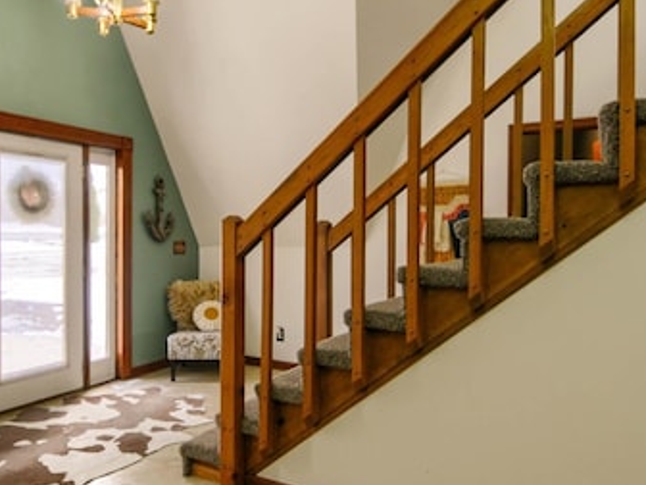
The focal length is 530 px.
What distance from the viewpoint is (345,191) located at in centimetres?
435

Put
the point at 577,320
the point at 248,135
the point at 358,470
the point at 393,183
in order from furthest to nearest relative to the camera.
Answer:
the point at 248,135
the point at 393,183
the point at 358,470
the point at 577,320

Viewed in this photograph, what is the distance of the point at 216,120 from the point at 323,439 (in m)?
3.05

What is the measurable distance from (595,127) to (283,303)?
9.21 feet

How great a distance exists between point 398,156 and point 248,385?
7.21 ft

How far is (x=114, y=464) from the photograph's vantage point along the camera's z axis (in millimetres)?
2708

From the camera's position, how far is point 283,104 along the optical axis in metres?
4.11

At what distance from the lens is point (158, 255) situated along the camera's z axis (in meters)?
4.82

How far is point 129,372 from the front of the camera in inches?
175

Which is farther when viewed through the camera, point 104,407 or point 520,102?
point 104,407

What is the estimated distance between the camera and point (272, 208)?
2.27 meters

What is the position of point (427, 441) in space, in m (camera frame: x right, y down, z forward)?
(0.37, 0.72, 1.98)

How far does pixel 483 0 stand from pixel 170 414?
307 centimetres

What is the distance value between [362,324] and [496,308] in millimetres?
487

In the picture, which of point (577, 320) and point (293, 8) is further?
point (293, 8)

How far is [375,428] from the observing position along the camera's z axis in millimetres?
2074

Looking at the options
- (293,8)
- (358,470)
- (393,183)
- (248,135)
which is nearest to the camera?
(358,470)

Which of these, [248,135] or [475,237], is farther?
[248,135]

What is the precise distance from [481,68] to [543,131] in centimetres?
29

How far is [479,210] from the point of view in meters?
1.87

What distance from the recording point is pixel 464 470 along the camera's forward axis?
1.93 m

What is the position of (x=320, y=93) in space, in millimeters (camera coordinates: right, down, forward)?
(-38, -1102, 3900)

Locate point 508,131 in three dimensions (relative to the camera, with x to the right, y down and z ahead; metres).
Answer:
(1.26, -0.77, 3.79)
